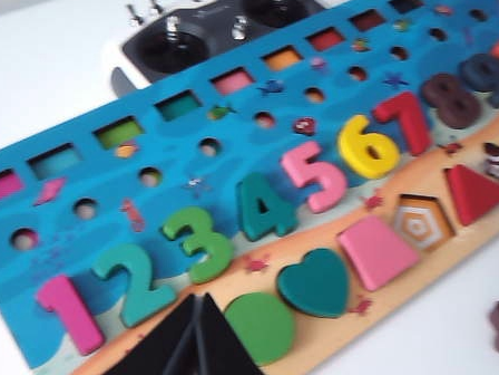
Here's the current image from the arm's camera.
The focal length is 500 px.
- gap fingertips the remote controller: 269 millimetres.
